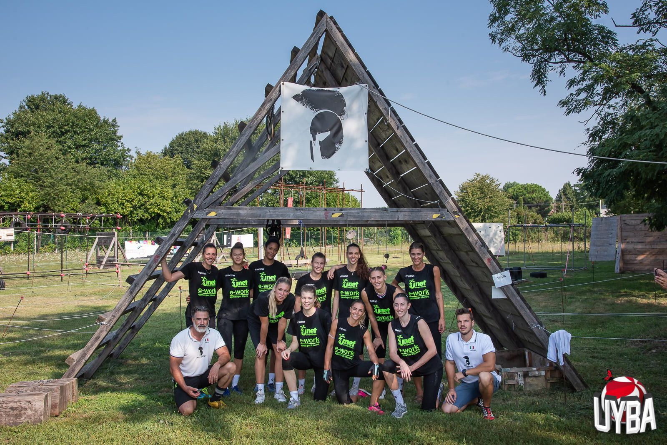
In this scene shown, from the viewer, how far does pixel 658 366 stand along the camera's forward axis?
617 centimetres

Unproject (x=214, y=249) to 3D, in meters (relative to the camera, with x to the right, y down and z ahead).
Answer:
(-1.50, 0.34, 5.89)

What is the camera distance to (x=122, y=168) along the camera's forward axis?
160 feet

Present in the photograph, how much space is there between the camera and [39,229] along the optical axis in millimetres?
25359

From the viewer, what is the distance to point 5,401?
4.62 metres

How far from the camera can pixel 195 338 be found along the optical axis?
509 cm

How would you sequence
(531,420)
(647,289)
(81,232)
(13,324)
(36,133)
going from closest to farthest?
(531,420), (13,324), (647,289), (81,232), (36,133)

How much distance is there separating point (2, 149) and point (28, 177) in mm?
8185

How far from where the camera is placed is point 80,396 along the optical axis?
5410 mm

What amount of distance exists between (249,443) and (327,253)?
26.5 metres

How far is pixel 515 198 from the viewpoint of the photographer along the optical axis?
79.4m

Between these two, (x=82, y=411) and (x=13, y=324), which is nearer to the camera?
(x=82, y=411)

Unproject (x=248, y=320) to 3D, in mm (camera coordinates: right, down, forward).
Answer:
(-1037, 1196, 5719)

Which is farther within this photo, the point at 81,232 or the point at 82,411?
the point at 81,232

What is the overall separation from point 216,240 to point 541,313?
17.5m

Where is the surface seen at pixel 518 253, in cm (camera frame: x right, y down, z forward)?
(1230, 204, 3111)

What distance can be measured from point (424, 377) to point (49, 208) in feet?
114

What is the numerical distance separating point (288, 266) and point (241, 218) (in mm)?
15126

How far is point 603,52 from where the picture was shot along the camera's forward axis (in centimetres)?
1321

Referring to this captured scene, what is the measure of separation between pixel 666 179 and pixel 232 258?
855cm

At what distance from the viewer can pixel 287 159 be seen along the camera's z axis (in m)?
5.77

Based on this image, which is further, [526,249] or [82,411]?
[526,249]

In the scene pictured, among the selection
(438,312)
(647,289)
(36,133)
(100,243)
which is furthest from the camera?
(36,133)
